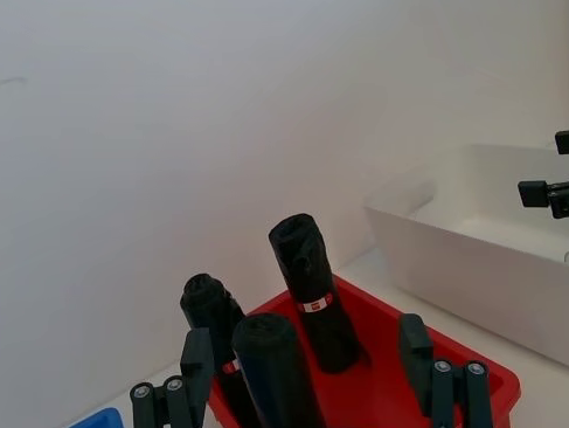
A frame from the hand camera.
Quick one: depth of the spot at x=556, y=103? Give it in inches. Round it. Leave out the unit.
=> 31
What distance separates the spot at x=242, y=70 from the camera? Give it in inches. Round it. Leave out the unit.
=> 20
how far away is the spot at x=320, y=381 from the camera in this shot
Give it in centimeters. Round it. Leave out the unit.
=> 46
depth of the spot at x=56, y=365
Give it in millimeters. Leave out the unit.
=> 491
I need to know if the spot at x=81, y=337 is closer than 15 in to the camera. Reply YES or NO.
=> NO.
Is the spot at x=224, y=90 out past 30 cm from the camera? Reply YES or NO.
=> YES.
